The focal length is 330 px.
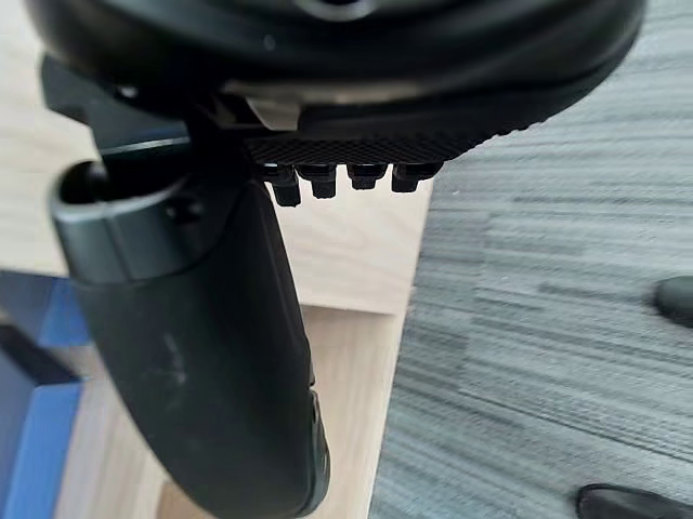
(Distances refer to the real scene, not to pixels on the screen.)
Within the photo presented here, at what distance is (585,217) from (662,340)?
19.5cm

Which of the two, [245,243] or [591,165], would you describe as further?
[591,165]

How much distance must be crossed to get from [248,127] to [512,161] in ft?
1.990

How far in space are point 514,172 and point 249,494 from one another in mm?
609

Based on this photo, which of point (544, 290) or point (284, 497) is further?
point (544, 290)

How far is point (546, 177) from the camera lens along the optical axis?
53.7 centimetres

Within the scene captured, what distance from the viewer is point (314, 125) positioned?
62 mm

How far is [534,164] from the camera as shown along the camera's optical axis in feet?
1.801

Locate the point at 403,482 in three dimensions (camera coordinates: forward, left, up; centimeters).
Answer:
(56.9, -8.9, -38.3)

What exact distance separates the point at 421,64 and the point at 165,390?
0.072 m

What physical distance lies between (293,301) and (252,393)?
0.022 meters

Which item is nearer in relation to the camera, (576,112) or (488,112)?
(488,112)

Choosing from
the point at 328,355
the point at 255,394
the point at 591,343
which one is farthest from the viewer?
the point at 328,355

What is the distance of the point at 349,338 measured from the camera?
0.593m

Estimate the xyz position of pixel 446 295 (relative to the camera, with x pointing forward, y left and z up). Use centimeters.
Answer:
(58.7, -16.9, -5.8)

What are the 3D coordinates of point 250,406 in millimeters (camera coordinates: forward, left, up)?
(68, 21, -30)

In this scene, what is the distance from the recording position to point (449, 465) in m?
0.539

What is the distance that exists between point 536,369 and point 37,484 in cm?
59.8

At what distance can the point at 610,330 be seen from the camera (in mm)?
464

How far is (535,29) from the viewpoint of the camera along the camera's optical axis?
1.82 inches

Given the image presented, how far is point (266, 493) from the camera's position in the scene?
0.082 meters

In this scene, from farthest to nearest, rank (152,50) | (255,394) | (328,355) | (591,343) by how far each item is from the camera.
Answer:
(328,355), (591,343), (255,394), (152,50)

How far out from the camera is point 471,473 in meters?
0.522
